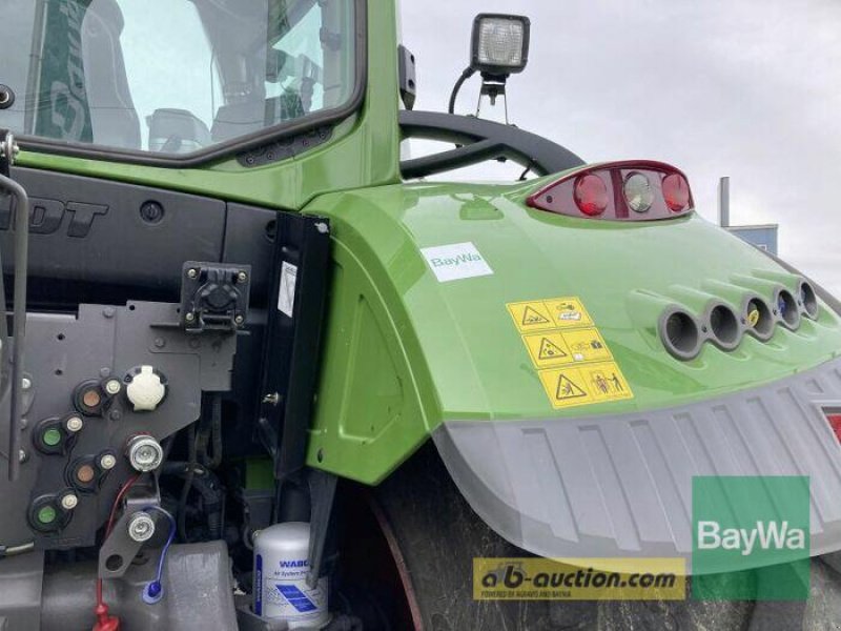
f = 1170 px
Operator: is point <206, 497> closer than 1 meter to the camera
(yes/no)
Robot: no
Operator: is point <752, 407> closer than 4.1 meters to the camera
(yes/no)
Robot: yes
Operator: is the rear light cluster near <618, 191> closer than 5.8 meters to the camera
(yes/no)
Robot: yes
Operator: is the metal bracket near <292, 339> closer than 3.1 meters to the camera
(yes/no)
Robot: yes
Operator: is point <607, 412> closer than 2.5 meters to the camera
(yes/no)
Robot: yes
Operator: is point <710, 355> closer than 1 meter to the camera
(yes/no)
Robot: no
